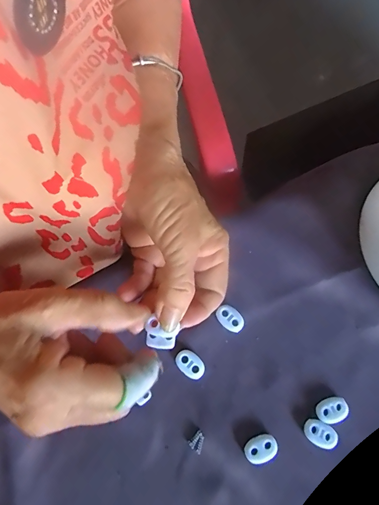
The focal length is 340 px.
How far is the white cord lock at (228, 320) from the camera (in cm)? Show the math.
Opposite edges: (219, 307), (241, 330)
Real size ≈ 2.5 cm
Apparent size = √((241 − 219)² + (330 − 307)²) = 32 px
Distance from the camera = focal length × real size / apparent size = 340 × 2.5 / 32 = 26.6 cm
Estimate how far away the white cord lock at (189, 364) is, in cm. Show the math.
Opposite edges: (178, 353), (202, 376)
Real size ≈ 2.5 cm
Apparent size = √((202 − 178)² + (376 − 353)²) = 33 px
Distance from the camera = focal length × real size / apparent size = 340 × 2.5 / 33 = 25.8 cm
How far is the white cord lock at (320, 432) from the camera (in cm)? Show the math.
Opposite edges: (303, 425), (337, 444)
Real size ≈ 2.6 cm
Apparent size = √((337 − 303)² + (444 − 425)²) = 39 px
Distance from the camera = focal length × real size / apparent size = 340 × 2.6 / 39 = 22.7 cm
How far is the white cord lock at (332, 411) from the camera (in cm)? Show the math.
Opposite edges: (315, 410), (349, 410)
Real size ≈ 2.4 cm
Apparent size = 349 − 315 = 34 px
Distance from the camera = focal length × real size / apparent size = 340 × 2.4 / 34 = 24.0 cm
